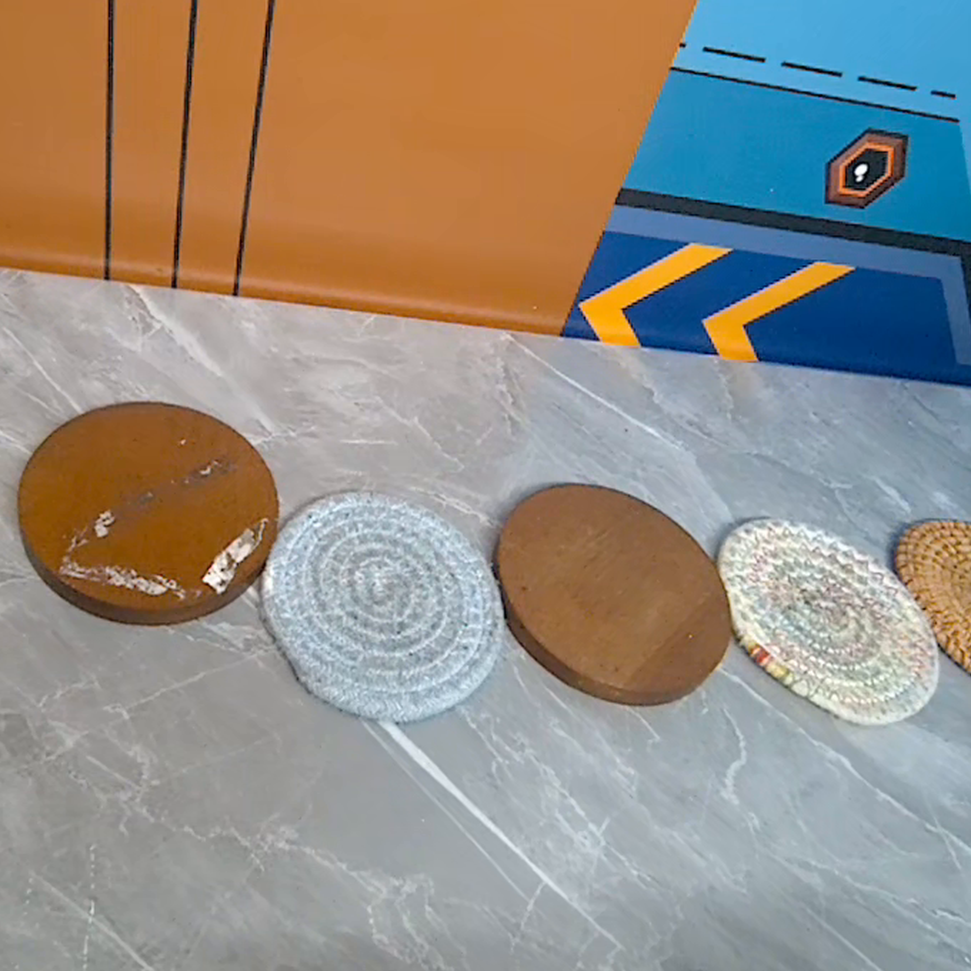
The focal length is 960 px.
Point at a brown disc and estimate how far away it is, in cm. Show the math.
Location: (146, 490)
Opposite edges: (17, 513), (277, 513)
Span in the image = 277 - 17 = 260 px
Actual span: about 10.7 cm
Distance from the camera = focal length * actual span / span in the image = 960 * 10.7 / 260 = 39.5 cm
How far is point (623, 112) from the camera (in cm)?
50.2
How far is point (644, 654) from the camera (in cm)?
40.9
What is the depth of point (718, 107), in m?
0.504
